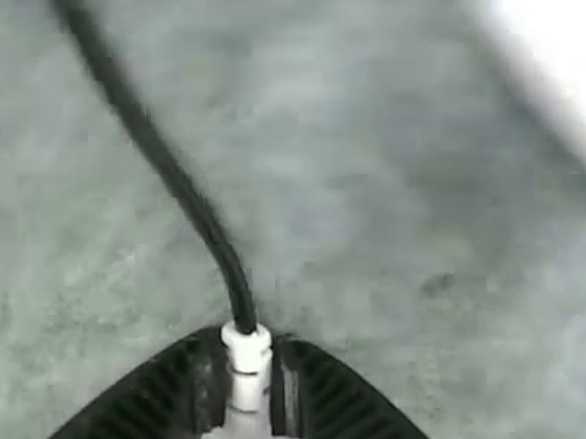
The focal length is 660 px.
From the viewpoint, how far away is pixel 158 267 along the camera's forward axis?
0.367 feet

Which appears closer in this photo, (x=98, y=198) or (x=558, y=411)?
(x=98, y=198)

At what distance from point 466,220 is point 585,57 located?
1.23 inches

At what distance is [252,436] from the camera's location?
0.12 meters

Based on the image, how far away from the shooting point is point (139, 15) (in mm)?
94

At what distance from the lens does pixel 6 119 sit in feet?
0.32

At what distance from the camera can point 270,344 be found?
0.400 feet

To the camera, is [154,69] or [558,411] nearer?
[154,69]

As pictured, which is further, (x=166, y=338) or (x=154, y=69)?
(x=166, y=338)

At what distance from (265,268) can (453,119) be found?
0.130ft

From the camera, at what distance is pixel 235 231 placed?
0.11m

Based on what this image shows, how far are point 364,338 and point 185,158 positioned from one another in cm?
4.8

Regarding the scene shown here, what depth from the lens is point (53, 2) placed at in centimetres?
9.2

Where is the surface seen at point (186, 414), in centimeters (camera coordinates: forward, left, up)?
(10.6, 1.7, -3.2)

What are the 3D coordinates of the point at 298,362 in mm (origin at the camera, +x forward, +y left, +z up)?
(118, -1, -25)

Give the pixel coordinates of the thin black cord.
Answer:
(122, 114)

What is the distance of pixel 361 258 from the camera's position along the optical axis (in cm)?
11.7
